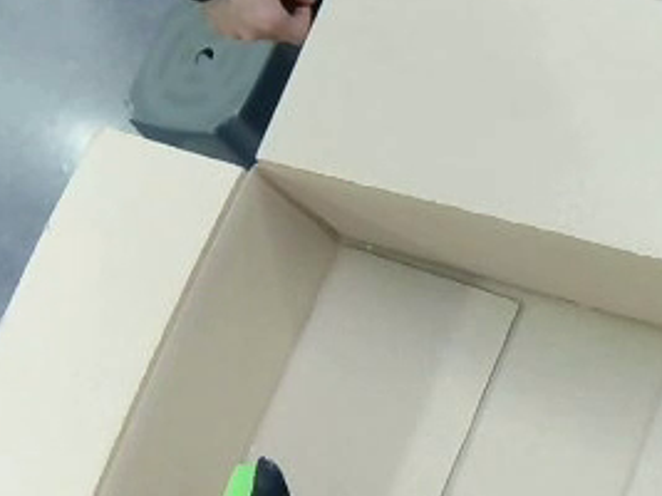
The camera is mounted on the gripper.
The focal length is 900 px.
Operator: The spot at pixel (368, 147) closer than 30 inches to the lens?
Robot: yes
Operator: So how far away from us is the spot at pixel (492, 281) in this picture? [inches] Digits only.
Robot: 19.4
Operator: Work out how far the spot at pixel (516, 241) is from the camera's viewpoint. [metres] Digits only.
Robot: 0.410
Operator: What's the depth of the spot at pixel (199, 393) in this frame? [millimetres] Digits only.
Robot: 486
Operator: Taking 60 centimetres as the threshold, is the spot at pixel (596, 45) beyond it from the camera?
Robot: no
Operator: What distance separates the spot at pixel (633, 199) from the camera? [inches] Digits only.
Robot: 14.3
